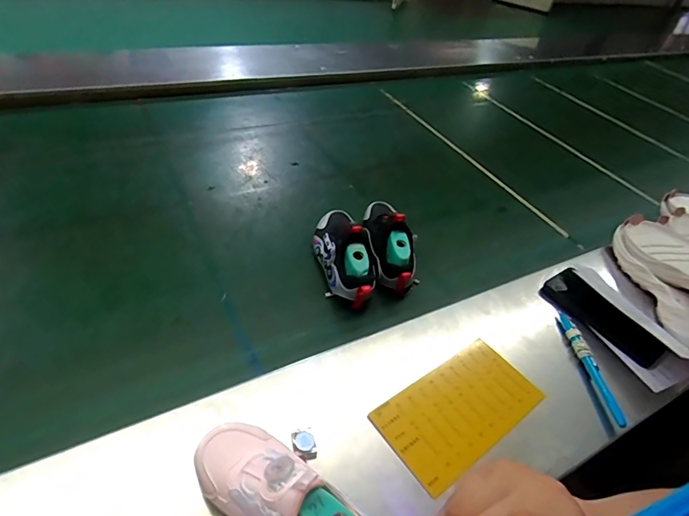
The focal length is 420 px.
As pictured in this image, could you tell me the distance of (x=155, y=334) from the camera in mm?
527

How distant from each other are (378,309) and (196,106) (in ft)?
2.126

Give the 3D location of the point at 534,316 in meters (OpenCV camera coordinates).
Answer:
(0.275, 0.084, 0.607)

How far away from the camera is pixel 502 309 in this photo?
0.607 m

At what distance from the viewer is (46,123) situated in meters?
0.782

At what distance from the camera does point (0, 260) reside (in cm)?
58.5

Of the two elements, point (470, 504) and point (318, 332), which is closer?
point (470, 504)

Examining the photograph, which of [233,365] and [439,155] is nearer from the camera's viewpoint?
[233,365]

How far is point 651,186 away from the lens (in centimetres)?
118.4

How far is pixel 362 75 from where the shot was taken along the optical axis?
112.8 cm

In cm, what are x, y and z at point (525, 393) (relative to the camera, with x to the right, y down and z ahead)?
(21.3, 16.0, 49.6)

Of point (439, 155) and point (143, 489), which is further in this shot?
point (439, 155)

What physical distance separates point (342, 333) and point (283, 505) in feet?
0.842

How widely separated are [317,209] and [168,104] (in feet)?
1.451

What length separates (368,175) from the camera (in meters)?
0.819

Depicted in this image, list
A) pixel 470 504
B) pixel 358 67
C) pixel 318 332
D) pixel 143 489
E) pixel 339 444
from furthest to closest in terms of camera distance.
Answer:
pixel 358 67
pixel 318 332
pixel 339 444
pixel 143 489
pixel 470 504

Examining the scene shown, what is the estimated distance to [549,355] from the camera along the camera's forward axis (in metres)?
0.551

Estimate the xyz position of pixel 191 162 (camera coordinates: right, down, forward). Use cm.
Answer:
(-27.4, -17.2, 75.3)

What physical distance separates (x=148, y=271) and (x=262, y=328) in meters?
0.194

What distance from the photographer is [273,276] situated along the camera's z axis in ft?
2.064

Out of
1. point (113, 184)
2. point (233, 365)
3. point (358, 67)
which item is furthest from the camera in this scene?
point (358, 67)

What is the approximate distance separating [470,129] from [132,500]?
38.84 inches

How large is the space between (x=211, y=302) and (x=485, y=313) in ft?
1.244
